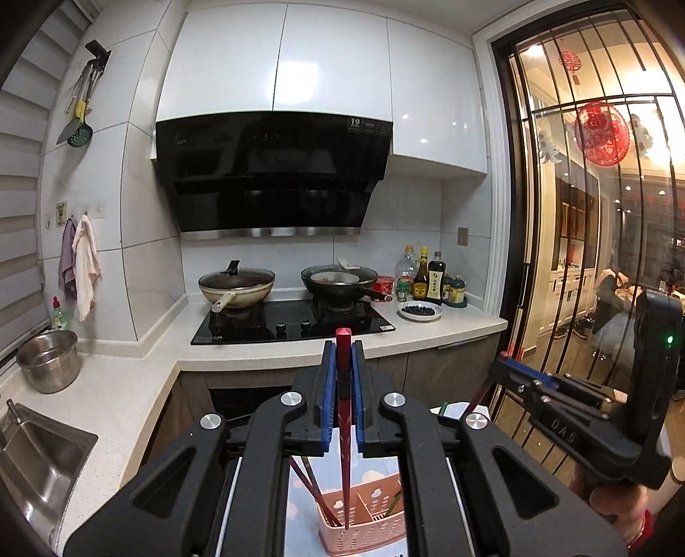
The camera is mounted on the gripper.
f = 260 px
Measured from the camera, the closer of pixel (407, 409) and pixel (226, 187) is pixel (407, 409).
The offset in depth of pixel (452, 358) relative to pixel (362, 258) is -43 cm.
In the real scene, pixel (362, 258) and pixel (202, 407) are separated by 105 cm, point to point.
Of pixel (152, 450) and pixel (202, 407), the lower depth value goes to pixel (152, 450).
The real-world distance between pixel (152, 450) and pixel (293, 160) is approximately 100 cm.
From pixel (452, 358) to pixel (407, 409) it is 105 cm.
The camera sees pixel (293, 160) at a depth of 88 cm.
